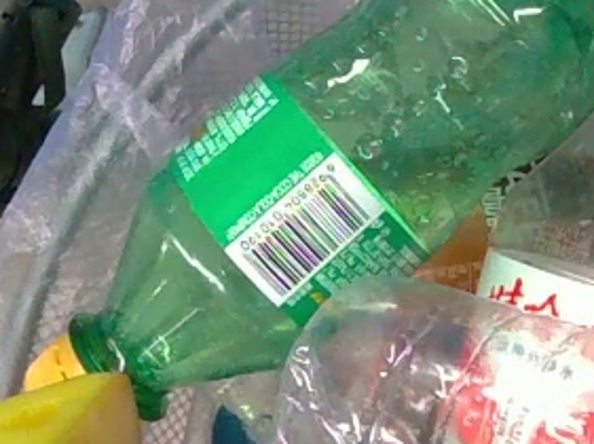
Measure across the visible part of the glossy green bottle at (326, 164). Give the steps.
Physical size: about 5.5 cm
Edges: (255, 80), (413, 265)
Size in pixels = sqrt((413 - 255)^2 + (265 - 80)^2) = 243 px
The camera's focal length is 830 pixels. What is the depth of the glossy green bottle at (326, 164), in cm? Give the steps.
Depth = focal length * physical size / size in pixels = 830 * 5.5 / 243 = 18.8 cm
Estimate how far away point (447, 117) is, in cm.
18.3
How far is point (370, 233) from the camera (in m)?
0.180
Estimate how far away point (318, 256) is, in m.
0.178
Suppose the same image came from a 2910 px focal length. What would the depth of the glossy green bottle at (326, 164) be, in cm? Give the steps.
Depth = focal length * physical size / size in pixels = 2910 * 5.5 / 243 = 65.9 cm
